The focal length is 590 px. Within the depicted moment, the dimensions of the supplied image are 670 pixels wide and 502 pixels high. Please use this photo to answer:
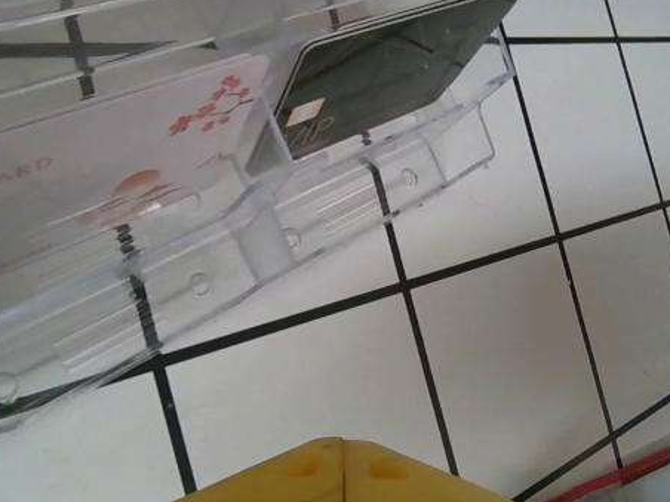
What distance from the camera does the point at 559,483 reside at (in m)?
0.26

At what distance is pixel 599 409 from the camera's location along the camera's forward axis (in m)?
0.28

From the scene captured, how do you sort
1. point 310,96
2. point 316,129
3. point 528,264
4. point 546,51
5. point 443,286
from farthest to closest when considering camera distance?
point 546,51 → point 528,264 → point 443,286 → point 316,129 → point 310,96

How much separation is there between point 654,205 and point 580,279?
3.41 inches

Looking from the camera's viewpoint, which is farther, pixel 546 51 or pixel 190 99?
pixel 546 51

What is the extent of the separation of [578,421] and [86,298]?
22.1cm

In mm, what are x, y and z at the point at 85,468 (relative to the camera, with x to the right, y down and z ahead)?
(-70, 61, 162)

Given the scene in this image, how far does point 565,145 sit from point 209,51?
188 mm

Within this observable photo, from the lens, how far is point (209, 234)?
7.50 inches

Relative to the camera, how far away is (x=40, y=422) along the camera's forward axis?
0.16m

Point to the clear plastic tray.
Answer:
(203,286)

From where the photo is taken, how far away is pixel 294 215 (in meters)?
0.21

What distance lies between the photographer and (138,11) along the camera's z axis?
191mm

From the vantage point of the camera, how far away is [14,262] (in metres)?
0.15

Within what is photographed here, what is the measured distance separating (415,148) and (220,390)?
126 mm

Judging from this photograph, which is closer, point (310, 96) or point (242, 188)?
point (310, 96)

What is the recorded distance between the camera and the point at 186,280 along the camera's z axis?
0.18 metres

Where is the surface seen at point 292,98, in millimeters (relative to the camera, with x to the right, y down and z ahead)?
(-11, -38, 148)

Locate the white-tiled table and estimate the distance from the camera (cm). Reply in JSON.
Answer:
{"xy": [513, 344], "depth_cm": 25.6}
